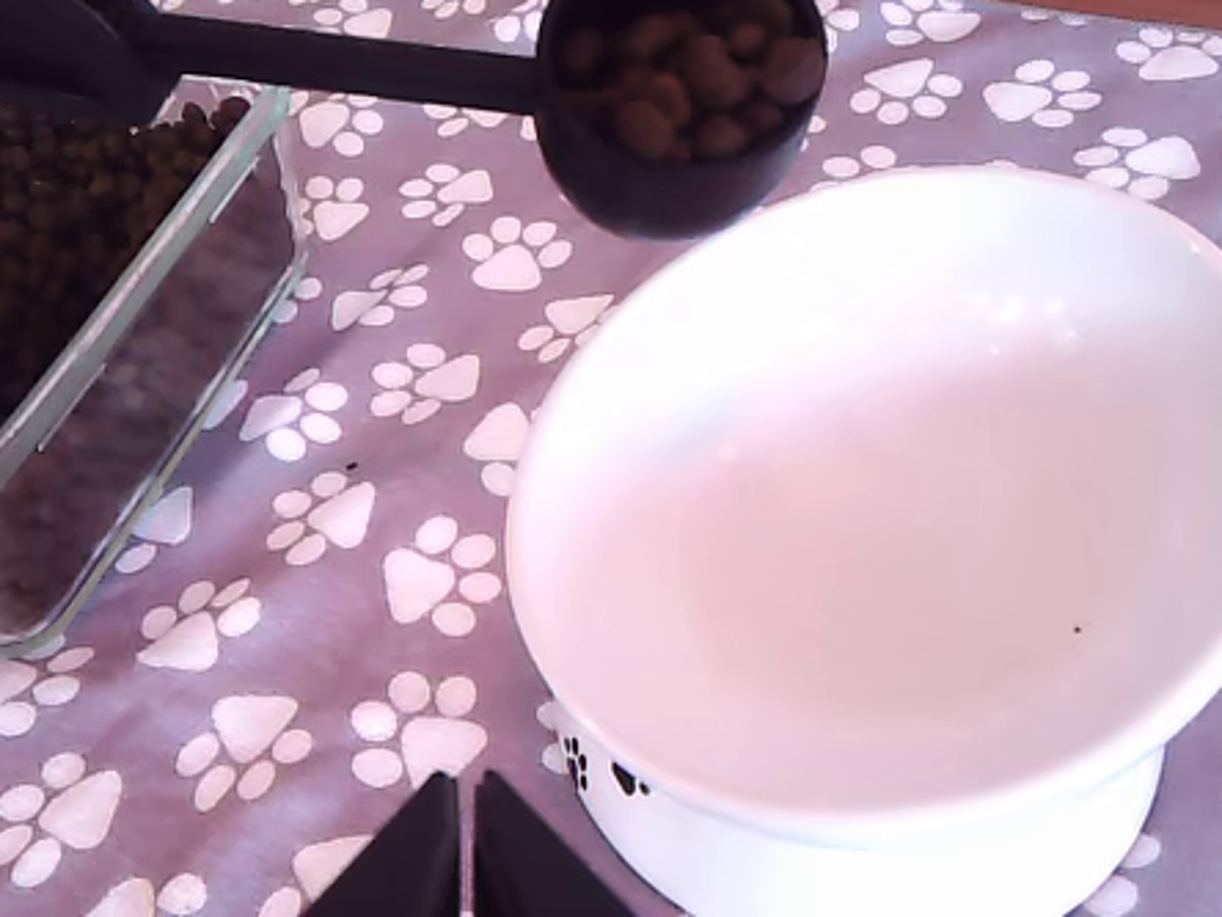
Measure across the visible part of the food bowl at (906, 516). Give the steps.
Physical size ≈ 15.0 cm
Edges: (671, 898), (1099, 191)
Size in the image = √((1099 − 671)² + (898 − 191)²) = 826 px
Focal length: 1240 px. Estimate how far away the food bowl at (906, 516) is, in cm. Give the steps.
Depth = focal length × physical size ÷ size in the image = 1240 × 15.0 ÷ 826 = 22.5 cm
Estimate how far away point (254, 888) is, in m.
0.264
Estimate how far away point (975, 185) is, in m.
0.230
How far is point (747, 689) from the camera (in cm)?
22.0
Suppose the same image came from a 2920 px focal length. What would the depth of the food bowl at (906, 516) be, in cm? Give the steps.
Depth = focal length × physical size ÷ size in the image = 2920 × 15.0 ÷ 826 = 53.0 cm
